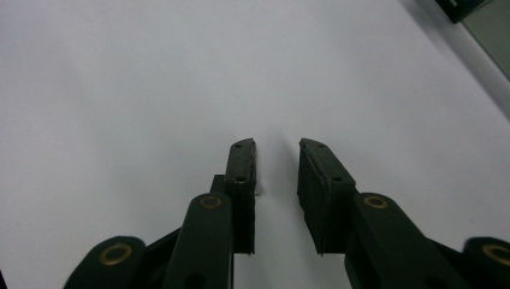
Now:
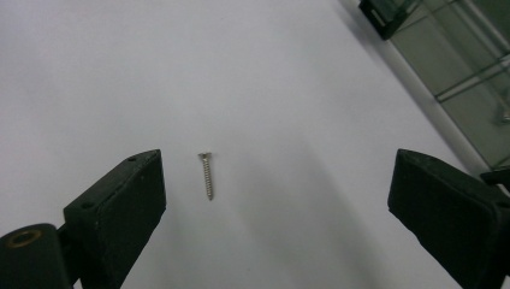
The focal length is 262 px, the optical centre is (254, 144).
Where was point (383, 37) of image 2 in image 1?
[452, 20]
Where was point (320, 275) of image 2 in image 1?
out of view
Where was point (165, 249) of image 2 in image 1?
hidden
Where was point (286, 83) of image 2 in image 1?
[334, 80]
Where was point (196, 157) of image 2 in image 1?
hidden
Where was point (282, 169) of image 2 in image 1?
hidden
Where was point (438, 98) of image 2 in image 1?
out of view
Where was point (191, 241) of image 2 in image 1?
hidden
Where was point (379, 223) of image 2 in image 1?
hidden
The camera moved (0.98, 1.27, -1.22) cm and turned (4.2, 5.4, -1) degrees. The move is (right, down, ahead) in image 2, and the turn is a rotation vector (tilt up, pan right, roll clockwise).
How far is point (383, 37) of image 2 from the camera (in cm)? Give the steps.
In image 1: (452, 20)
Lens distortion: small
Corrected for the turn = (452, 20) rotated by (-4.2, -5.4, 1) degrees = (412, 52)
Disparity in x = 412 - 383 = 29 px
Pixels from centre = 412 - 254 = 158 px
Depth = (focal length * move right - pixels from centre * move ahead) / disparity = (262 * 0.98 - 158 * (-1.22)) / 29 = (256.76 - (-192.76)) / 29 = 449.52 / 29 = 15.5 cm
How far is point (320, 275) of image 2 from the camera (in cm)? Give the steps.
In image 1: out of view, so can't triangulate
Estimated depth: about 12.8 cm
